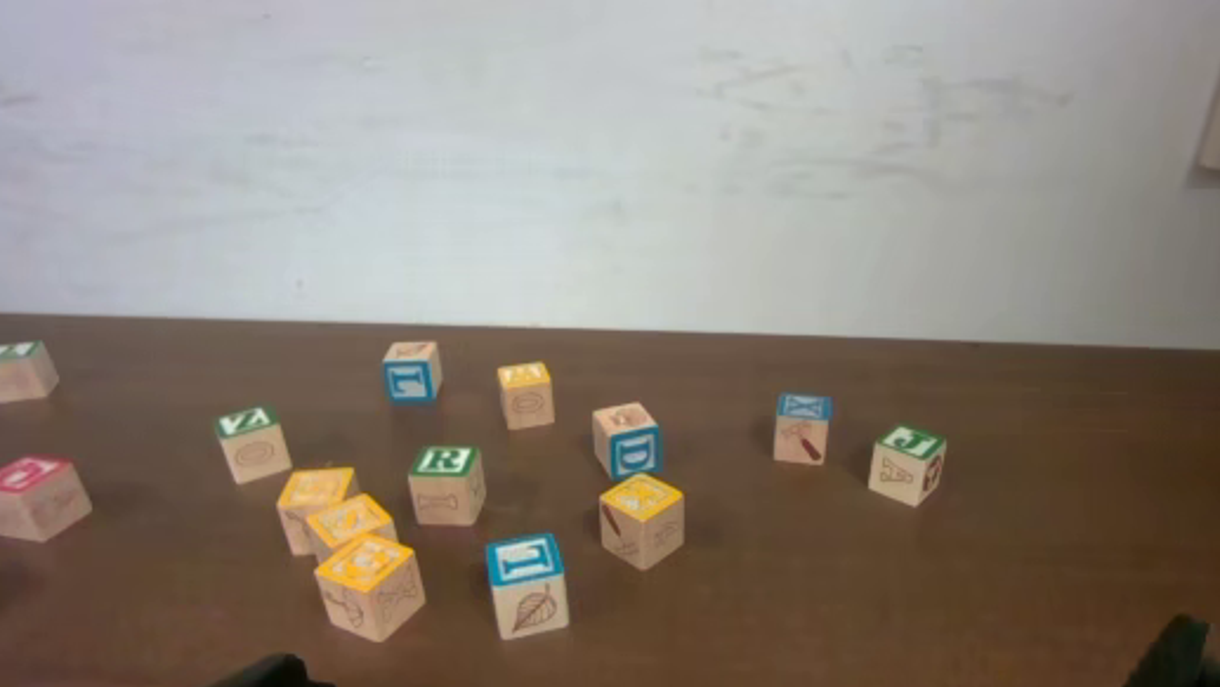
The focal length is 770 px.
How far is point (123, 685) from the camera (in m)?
0.31
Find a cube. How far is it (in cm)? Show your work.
Pixel: (31, 496)
Opposite edges: (14, 462), (51, 535)
Apparent size = sqrt((51 - 14)^2 + (535 - 462)^2) = 82 px
Physical size ≈ 4.3 cm
Distance = focal length * physical size / apparent size = 770 * 4.3 / 82 = 40.4 cm
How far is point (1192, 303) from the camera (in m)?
0.59
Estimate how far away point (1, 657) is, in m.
0.32
